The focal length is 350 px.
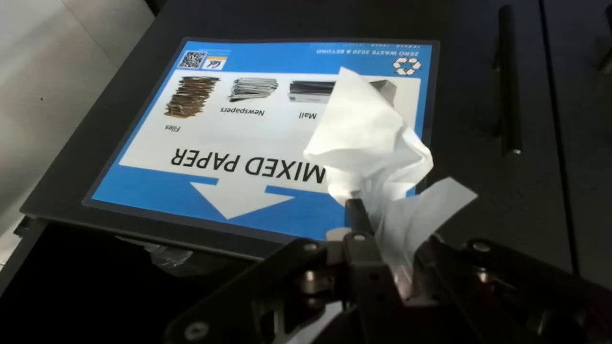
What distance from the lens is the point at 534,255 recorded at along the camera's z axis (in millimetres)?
223

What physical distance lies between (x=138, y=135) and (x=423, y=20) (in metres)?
0.311

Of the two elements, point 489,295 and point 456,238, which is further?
point 456,238

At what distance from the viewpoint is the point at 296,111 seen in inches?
12.85

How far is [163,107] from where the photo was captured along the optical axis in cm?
36.5

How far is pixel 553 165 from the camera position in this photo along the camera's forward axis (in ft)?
0.824

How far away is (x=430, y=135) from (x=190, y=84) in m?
0.252

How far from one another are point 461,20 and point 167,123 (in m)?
0.311

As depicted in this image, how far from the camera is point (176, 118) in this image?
352 millimetres

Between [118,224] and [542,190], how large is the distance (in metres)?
0.330

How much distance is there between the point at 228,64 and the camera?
382 mm

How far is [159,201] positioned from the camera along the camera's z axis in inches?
11.89

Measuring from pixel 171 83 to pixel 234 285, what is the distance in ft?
1.107

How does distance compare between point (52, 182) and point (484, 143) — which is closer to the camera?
point (484, 143)

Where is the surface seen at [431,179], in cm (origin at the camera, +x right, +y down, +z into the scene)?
(9.3, 0.4, 26.5)

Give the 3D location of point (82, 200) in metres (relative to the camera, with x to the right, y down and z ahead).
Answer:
(-0.204, 0.024, 0.319)

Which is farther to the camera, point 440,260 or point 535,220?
point 535,220

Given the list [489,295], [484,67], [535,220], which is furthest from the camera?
[484,67]

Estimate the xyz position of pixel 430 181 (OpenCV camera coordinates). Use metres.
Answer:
(0.092, 0.006, 0.264)

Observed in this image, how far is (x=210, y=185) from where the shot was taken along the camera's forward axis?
30.0 cm

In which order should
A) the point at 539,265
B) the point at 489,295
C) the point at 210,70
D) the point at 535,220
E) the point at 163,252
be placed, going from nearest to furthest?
the point at 489,295 < the point at 539,265 < the point at 535,220 < the point at 210,70 < the point at 163,252

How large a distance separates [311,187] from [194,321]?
199 millimetres

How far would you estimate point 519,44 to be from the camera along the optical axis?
31.7 centimetres
